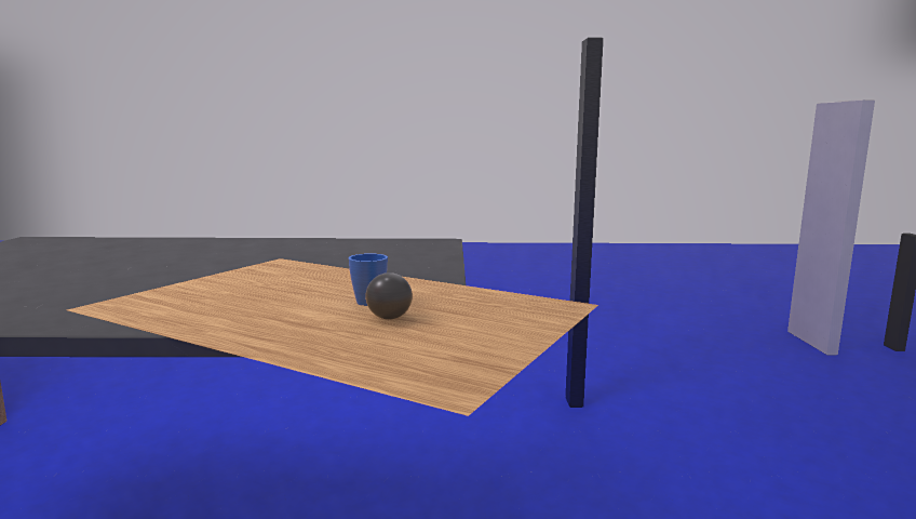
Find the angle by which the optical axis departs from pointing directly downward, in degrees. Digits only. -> 78
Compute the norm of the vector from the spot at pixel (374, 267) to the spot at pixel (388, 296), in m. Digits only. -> 0.10
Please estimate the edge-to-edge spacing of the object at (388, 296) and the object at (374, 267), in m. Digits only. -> 0.03
